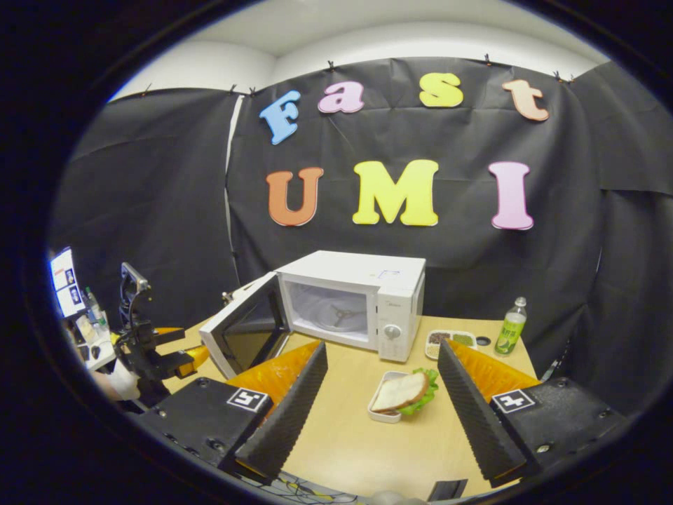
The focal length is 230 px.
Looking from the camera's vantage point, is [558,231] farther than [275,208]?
No

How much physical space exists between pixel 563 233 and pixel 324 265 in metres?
0.926

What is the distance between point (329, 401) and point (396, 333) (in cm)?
25.8

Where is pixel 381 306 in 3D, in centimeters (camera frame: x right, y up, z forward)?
(10.3, -14.5, 50.5)

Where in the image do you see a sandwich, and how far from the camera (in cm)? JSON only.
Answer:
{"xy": [406, 392], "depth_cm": 33.7}

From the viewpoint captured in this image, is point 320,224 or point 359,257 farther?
point 320,224

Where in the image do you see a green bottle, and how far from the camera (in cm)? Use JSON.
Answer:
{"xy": [510, 326], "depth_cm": 43.4}

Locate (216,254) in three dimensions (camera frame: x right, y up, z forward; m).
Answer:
(-0.645, -0.006, 1.080)

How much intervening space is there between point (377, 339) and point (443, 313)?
44.5cm

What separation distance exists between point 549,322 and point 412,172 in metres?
0.977

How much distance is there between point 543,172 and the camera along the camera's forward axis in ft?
1.729

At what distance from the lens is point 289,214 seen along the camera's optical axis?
1.053 m

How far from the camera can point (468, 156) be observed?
0.696 meters

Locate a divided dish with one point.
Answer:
[448, 339]

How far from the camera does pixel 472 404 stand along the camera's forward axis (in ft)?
0.203

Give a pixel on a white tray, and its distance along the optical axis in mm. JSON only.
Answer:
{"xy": [378, 416], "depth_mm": 332}

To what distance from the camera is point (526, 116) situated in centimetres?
49.3

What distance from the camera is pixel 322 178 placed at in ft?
3.141

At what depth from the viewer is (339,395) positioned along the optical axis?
17.31 inches

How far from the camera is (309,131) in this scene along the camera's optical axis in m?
0.922

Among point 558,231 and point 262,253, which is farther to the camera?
point 262,253
